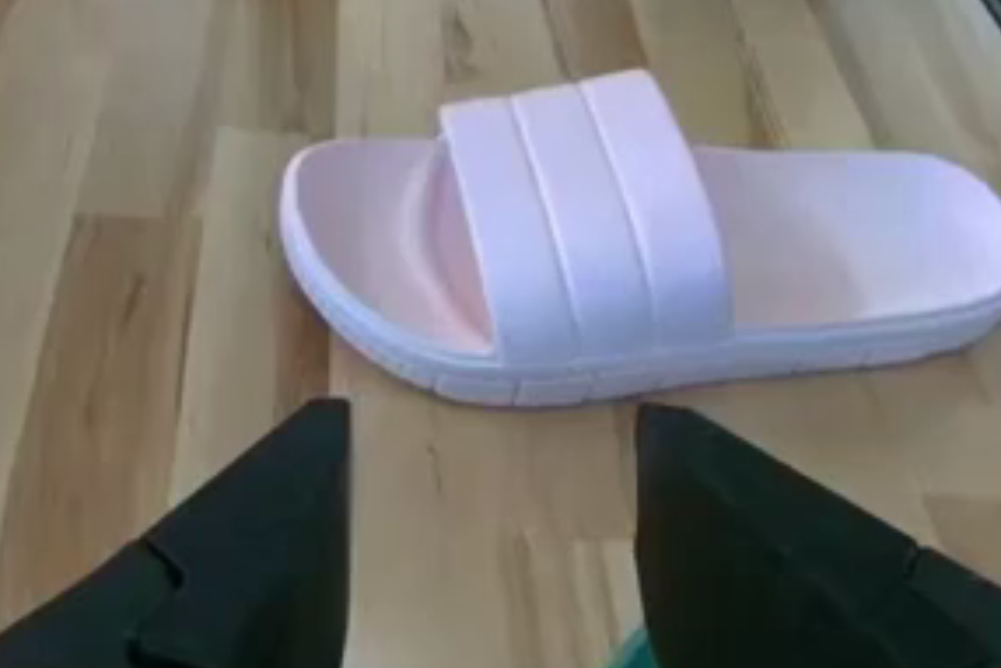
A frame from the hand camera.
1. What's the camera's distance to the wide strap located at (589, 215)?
It's roughly 0.34 m from the lens.
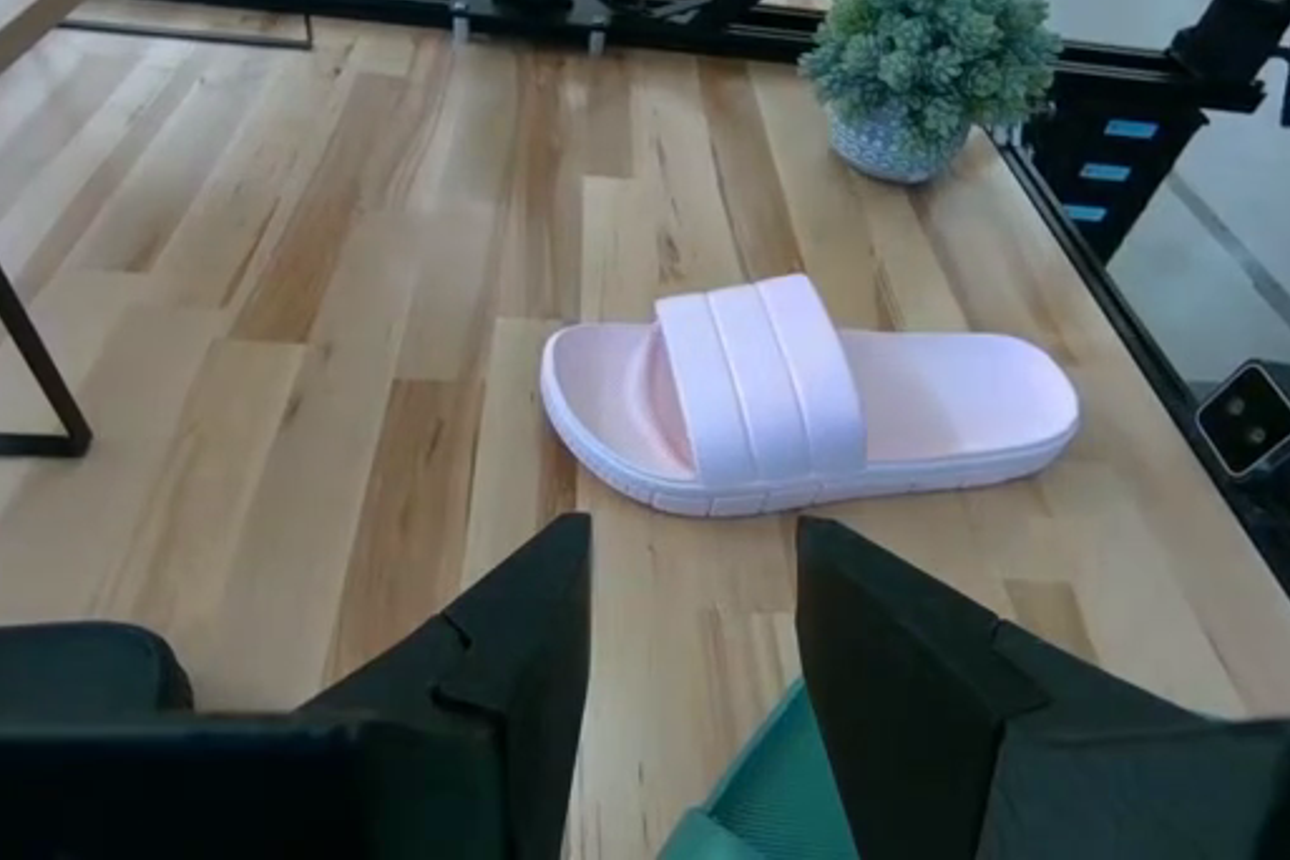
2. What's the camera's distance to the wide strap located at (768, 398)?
It's roughly 0.33 m from the lens.
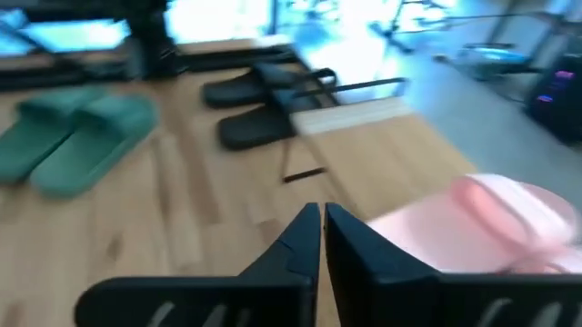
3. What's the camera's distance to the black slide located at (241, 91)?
It's roughly 0.66 m from the lens.
